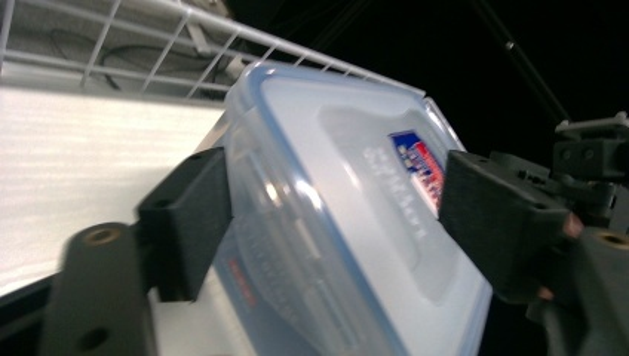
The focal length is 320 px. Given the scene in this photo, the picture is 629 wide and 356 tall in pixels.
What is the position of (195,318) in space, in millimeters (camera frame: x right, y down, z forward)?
(-116, 136, 311)

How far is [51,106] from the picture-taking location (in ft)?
1.01

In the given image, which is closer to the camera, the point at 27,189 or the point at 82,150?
the point at 27,189

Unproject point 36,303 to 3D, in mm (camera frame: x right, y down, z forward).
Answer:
(-55, 25, 63)

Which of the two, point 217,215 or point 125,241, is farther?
point 217,215

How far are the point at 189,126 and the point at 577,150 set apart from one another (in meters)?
0.40

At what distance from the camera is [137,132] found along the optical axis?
1.177 feet

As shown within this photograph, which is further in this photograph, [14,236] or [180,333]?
[180,333]

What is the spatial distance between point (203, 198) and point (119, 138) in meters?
0.31

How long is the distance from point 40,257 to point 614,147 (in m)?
0.44

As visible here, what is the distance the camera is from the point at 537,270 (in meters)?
0.08

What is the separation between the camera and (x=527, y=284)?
0.268 feet

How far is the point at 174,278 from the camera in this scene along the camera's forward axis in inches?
3.10

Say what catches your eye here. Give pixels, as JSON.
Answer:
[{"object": "container", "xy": [334, 184]}]

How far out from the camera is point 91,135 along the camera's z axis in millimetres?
323

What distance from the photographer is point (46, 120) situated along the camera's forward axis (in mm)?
299

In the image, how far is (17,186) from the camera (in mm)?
260
